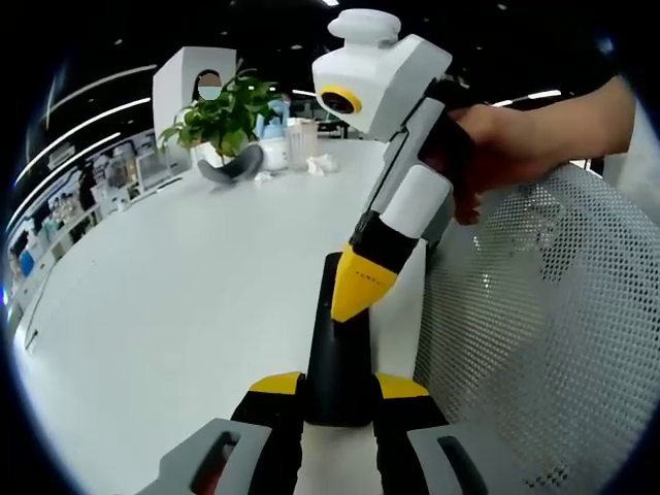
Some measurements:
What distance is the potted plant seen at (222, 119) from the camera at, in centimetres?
It's about 40.3 cm away.
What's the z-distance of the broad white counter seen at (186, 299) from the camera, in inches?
6.9 in, roughly.
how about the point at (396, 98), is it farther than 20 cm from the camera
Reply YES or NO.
NO.
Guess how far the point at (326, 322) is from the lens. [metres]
0.138 m, roughly.
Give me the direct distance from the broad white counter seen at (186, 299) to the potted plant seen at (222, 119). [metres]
The distance is about 0.495 m.
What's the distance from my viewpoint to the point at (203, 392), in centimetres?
That's 10.8 cm.
